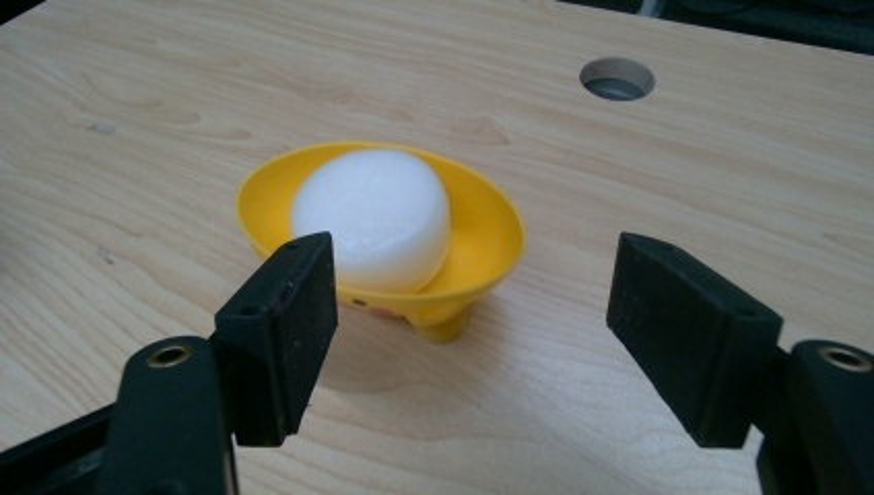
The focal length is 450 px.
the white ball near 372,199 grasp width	6.3 centimetres
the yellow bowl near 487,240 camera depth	19.7 centimetres
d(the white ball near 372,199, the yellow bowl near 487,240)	5.5 centimetres
